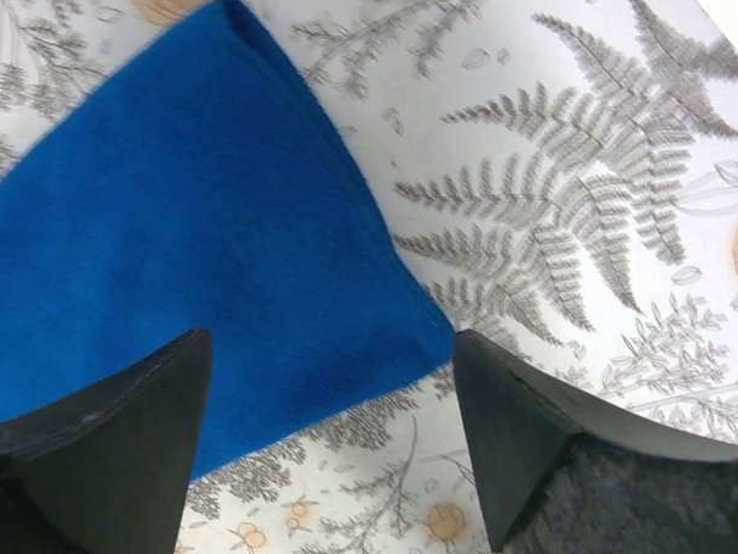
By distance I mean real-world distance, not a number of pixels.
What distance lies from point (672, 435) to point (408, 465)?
16.4 centimetres

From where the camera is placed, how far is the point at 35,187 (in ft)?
0.662

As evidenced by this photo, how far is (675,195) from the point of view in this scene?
7.54 inches

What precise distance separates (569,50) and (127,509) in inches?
7.21

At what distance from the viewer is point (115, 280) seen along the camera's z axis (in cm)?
21.1

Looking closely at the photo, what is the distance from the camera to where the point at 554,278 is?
20.3cm

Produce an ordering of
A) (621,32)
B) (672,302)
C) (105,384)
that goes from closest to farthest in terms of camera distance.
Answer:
(105,384), (621,32), (672,302)

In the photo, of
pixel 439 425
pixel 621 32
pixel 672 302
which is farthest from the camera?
pixel 439 425

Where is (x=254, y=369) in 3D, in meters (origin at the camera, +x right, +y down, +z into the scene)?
(-0.049, 0.039, 0.220)

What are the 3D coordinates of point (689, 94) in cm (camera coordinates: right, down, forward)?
(10.6, -6.1, 18.1)

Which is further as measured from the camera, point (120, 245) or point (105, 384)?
point (120, 245)

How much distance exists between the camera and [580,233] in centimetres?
19.8

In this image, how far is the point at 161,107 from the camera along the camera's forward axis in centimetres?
18.9

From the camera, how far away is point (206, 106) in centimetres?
18.8

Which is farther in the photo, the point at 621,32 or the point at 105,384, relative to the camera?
the point at 621,32

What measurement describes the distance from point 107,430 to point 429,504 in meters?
0.188

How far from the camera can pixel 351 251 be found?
7.97 inches

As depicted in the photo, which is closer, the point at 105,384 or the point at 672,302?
the point at 105,384

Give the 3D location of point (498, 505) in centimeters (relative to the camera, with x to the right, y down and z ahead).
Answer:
(2.7, 4.8, 11.3)

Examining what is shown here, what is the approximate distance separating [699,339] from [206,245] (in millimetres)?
191

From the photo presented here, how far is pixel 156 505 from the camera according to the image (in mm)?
102

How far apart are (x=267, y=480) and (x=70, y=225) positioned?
0.141m

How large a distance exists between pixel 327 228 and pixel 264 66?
2.44 inches
